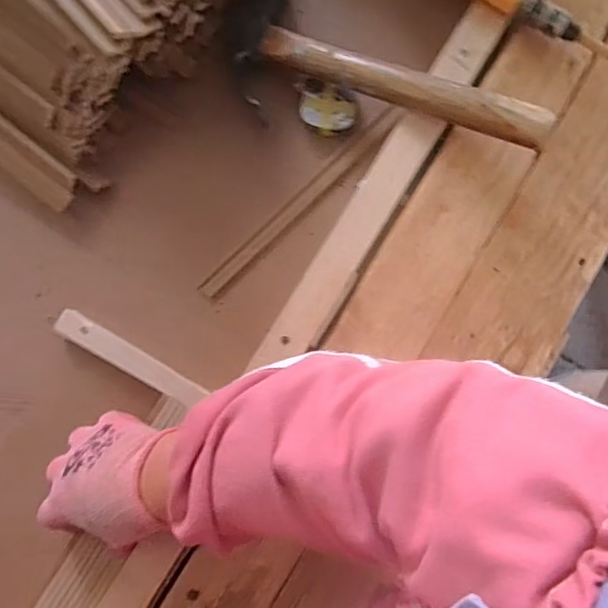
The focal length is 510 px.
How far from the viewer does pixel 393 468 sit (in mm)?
220

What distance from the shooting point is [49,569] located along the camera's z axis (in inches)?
16.53

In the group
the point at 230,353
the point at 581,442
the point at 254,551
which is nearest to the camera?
the point at 581,442

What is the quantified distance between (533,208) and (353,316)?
0.184 meters

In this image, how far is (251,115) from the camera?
0.472 metres

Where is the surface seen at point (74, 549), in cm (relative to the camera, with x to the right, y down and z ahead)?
(-17.6, 19.4, 41.8)

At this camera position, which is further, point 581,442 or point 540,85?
point 540,85

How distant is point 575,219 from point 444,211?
121 mm

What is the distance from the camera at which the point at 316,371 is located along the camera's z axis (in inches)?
11.27

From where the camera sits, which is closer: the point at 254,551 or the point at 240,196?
the point at 254,551

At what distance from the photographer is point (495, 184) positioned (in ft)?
1.375

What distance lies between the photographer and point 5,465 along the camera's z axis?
45.3 centimetres

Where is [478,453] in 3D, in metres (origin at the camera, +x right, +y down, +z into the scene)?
(0.069, 0.059, 0.186)

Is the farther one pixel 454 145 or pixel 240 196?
pixel 240 196

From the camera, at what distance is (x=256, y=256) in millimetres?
463

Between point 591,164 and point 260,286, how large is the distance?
0.309 m

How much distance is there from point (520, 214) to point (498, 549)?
1.070 ft

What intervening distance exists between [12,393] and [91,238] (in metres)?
0.144

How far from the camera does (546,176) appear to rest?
422 millimetres

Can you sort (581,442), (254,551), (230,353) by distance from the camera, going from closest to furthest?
(581,442) → (254,551) → (230,353)

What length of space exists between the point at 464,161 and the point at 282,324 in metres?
0.201

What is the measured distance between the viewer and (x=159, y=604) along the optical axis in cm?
39.3

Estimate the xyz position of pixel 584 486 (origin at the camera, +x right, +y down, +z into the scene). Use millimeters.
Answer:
(97, 63, 158)
